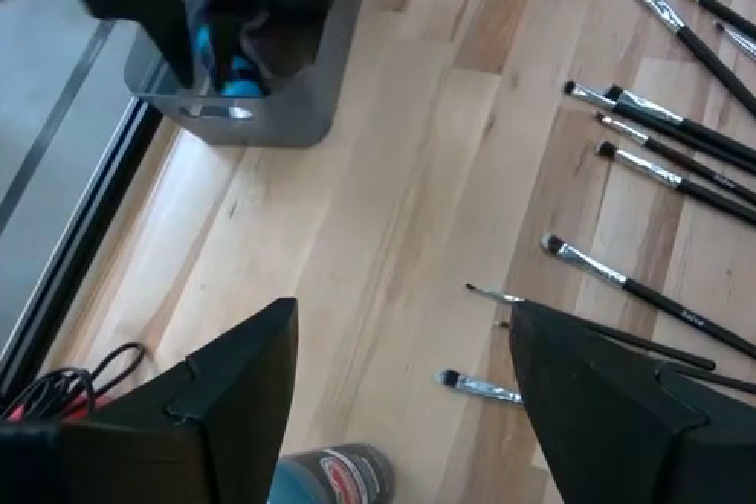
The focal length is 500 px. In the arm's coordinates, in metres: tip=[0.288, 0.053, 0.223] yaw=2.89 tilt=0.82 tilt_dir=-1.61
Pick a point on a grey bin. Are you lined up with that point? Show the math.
Grey bin: at (283, 119)
Going straight down, the gripper lands at: (458, 429)
Error right in the image: about -0.099 m
Error up in the image: about 0.200 m
Image right, in the arm's axes = (cos(yaw), sin(yaw)) = (cos(2.89), sin(2.89)) = (-0.969, 0.249)
Image up, in the arm's axes = (-sin(yaw), cos(yaw)) = (-0.249, -0.969)
Move = error right * image right + error up * image up = -0.099 * (-0.969, 0.249) + 0.200 * (-0.249, -0.969) = (0.046, -0.218) m
New position = tip + move = (0.288, 0.053) + (0.046, -0.218) = (0.334, -0.165) m
Distance to move = sqrt(0.046^2 + (-0.218)^2) = 0.223 m
Lined up (within 0.02 m)? 0.223 >= 0.02, so no
